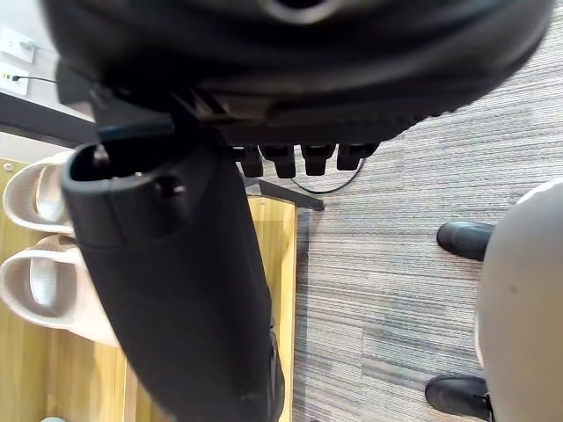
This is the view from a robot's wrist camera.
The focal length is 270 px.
farther from lens, point column 522, row 245 or point column 361, row 390:
Point column 361, row 390
direct distance point column 47, row 141–point column 461, row 309:
64 centimetres
camera-to-point column 72, row 313 distance:
28 centimetres
farther of point column 461, row 309 and point column 100, row 351:
Point column 461, row 309
